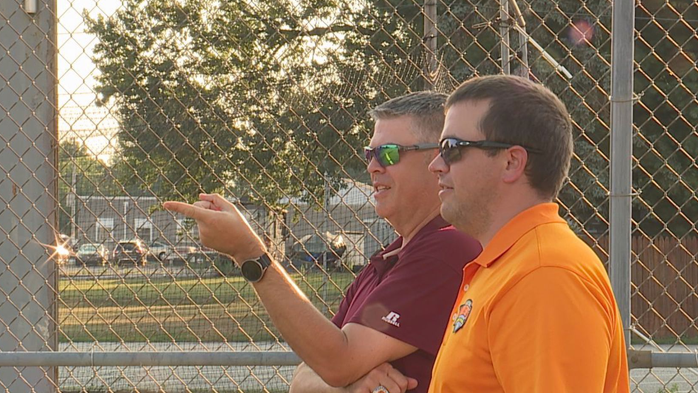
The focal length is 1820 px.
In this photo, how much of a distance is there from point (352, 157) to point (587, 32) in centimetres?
1338

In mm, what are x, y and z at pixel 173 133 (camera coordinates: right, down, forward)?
(-1778, -634, 18427)

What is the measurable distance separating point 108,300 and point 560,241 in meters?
14.5

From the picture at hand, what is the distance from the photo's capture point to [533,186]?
13.2 ft

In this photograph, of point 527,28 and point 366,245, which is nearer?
point 366,245

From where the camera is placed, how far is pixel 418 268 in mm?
5010

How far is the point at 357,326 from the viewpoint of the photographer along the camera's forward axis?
194 inches

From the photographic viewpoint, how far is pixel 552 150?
13.1 feet

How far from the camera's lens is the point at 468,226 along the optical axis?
4152 mm

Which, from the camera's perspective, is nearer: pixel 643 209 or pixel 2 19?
pixel 2 19

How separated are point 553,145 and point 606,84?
108ft

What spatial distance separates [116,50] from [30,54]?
24.1ft

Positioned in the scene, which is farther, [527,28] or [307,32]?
[527,28]

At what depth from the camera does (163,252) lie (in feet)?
41.1

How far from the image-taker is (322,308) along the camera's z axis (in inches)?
490

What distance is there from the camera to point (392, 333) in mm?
4853

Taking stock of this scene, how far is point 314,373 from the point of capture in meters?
5.40

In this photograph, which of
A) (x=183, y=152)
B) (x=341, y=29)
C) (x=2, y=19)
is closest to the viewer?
(x=2, y=19)

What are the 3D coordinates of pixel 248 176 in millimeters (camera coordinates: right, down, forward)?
(-752, -152, 13674)

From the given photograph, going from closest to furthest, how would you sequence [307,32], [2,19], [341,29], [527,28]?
[2,19], [307,32], [341,29], [527,28]

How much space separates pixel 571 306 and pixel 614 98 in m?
3.32

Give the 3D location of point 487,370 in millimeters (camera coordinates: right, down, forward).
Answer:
(268, 336, 3519)

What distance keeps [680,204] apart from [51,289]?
36.3 meters
